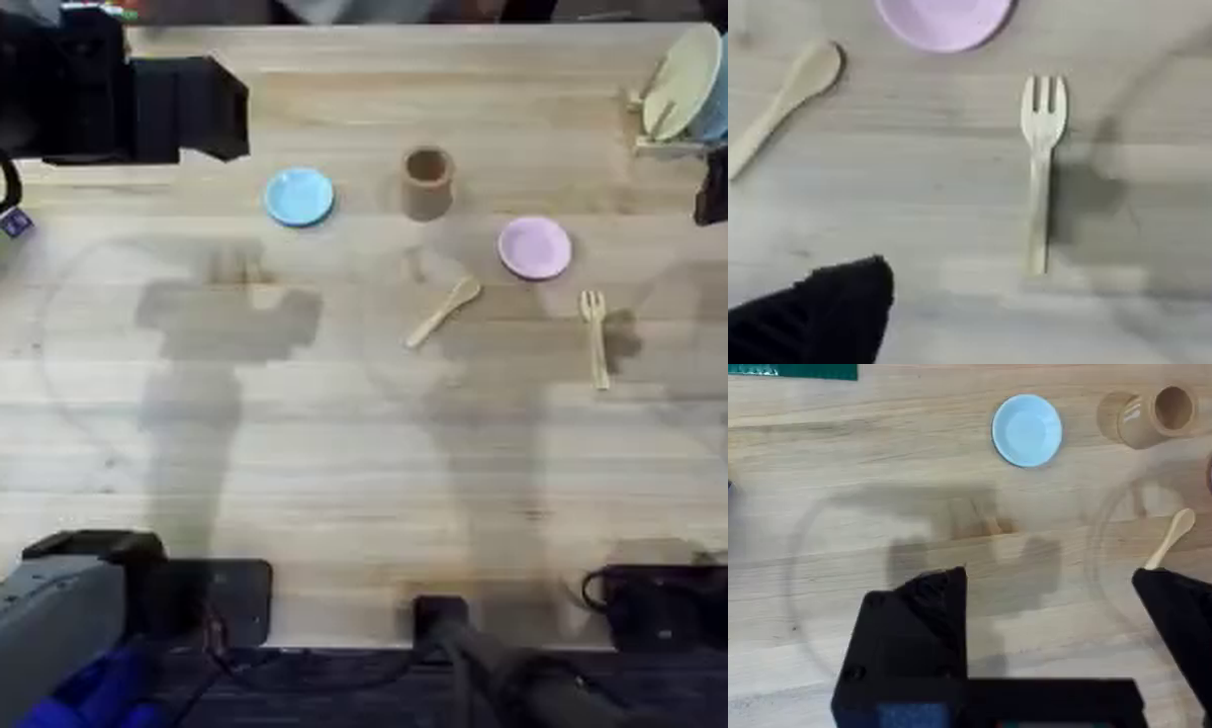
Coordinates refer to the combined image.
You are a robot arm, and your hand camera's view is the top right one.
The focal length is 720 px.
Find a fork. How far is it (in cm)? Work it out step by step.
Pixel: (1039, 176)
Edges: (1045, 76), (1045, 273)
Size in pixels = 273 − 76 = 197 px
Physical size ≈ 11.1 cm
Depth = focal length × physical size ÷ size in pixels = 720 × 11.1 ÷ 197 = 40.6 cm
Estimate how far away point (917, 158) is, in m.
0.417
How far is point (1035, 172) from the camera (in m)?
0.406
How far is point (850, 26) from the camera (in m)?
0.410
